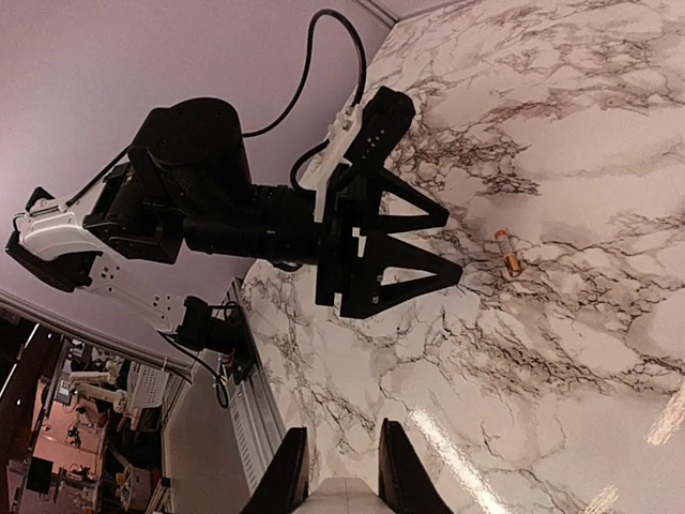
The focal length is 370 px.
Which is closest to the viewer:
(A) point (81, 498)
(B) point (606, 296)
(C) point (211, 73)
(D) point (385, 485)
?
(D) point (385, 485)

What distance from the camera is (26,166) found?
585mm

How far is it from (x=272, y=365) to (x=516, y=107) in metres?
0.480

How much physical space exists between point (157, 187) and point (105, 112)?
1.926 feet

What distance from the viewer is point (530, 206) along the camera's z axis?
283 millimetres

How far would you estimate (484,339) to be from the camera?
27.3 cm

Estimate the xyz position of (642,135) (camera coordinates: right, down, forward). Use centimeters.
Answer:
(23.9, -9.2, 20.6)

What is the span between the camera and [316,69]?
2.486 feet

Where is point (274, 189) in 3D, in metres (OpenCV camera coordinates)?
(-0.043, -0.047, 0.263)

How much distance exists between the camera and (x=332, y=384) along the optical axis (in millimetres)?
409

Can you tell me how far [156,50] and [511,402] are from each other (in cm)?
82.0

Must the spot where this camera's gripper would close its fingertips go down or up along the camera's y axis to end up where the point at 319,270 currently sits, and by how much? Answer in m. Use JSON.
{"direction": "up", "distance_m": 0.041}

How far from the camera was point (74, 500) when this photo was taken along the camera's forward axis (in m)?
2.067

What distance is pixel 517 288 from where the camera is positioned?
0.267 metres

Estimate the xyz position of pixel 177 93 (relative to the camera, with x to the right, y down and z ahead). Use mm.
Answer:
(-326, -333, 670)

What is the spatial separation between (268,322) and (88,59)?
650mm

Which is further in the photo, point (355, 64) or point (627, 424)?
point (355, 64)

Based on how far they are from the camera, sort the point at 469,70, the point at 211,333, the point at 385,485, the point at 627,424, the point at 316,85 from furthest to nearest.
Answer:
1. the point at 316,85
2. the point at 211,333
3. the point at 469,70
4. the point at 627,424
5. the point at 385,485

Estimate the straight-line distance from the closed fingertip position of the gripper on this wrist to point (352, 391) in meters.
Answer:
0.298

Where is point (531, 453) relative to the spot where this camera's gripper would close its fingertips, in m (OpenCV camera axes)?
(0.131, 0.083, 0.106)

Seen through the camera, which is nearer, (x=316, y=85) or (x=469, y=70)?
(x=469, y=70)

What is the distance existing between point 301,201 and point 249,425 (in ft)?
1.373

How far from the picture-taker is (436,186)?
39.8 centimetres

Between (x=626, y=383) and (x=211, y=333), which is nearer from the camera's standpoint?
(x=626, y=383)

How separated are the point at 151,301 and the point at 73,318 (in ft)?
1.389

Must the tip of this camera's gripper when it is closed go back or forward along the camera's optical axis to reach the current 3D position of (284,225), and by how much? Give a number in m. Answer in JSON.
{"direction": "forward", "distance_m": 0.159}

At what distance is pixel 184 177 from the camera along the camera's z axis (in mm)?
196
